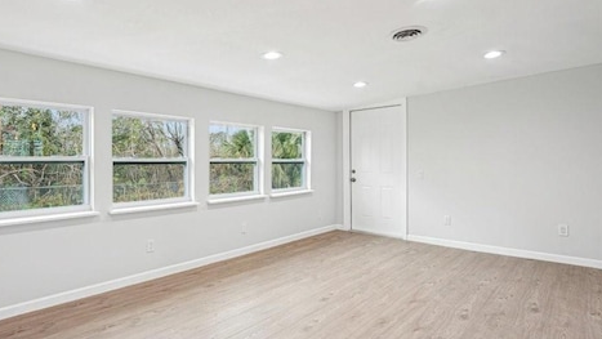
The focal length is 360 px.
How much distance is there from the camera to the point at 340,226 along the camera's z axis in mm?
6597

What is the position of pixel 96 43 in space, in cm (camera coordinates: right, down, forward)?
(-162, -100, 268)

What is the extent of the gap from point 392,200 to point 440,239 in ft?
2.95

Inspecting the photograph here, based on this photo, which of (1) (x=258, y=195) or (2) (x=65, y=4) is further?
(1) (x=258, y=195)

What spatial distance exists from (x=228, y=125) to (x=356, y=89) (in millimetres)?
1754

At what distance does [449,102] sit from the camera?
529 cm

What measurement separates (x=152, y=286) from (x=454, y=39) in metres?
3.55

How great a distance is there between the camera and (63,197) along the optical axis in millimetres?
3198

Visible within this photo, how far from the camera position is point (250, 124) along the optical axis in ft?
16.3

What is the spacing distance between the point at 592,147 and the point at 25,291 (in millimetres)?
5869

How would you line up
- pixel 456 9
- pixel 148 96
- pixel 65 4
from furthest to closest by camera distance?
pixel 148 96 > pixel 456 9 > pixel 65 4

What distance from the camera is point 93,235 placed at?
10.8 ft

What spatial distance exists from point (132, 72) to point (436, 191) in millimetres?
4333

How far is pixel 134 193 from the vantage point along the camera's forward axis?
3737mm

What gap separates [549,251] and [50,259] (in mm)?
5405

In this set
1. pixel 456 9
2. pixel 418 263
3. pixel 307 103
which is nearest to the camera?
pixel 456 9

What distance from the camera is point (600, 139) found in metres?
4.30

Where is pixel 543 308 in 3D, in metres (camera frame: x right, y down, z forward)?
(2.01, 1.16, 3.27)

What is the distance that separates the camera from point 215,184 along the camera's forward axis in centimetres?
460

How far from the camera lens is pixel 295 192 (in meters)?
5.70

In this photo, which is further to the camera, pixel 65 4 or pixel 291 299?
pixel 291 299

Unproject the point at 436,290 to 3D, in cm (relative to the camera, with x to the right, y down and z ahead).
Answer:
(128, 116, 365)

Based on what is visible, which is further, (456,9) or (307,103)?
(307,103)
